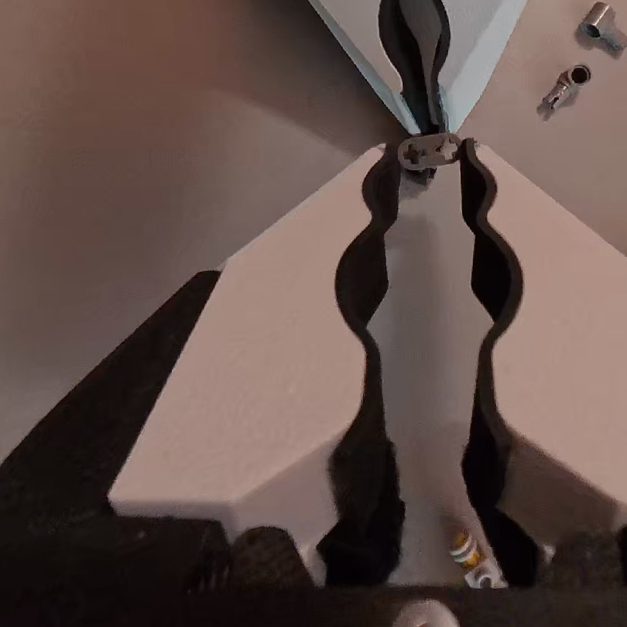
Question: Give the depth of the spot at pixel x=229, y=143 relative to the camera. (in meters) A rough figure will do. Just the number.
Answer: 0.17

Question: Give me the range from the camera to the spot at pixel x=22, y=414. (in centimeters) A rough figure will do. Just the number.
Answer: 18

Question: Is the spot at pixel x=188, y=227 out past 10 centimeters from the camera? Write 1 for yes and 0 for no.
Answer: 1

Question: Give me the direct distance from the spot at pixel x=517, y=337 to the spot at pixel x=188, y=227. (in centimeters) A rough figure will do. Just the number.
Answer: 12

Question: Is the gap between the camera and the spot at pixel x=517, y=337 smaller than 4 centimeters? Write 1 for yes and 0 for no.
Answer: 0

